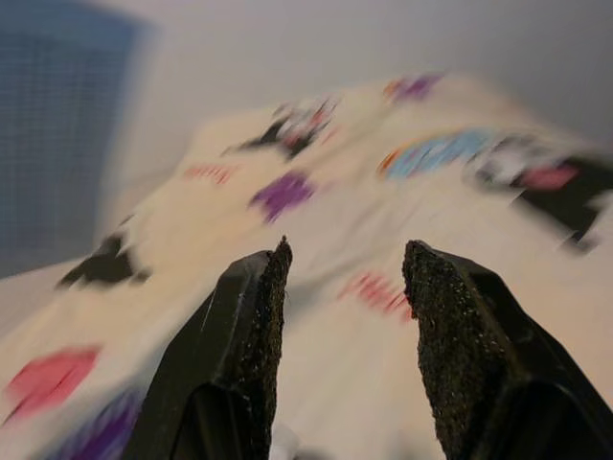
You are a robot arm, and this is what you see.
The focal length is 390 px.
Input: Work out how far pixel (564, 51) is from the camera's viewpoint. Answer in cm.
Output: 83.9 cm
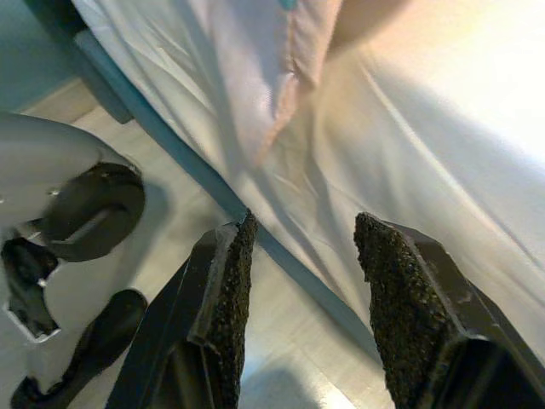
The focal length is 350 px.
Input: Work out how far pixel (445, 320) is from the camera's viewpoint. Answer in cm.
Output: 6.2 cm
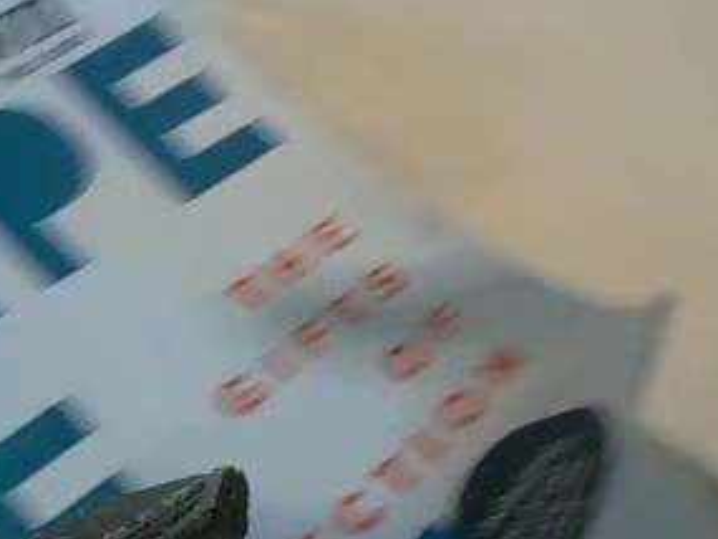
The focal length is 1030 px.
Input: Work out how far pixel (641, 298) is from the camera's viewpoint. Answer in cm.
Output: 23.3 cm
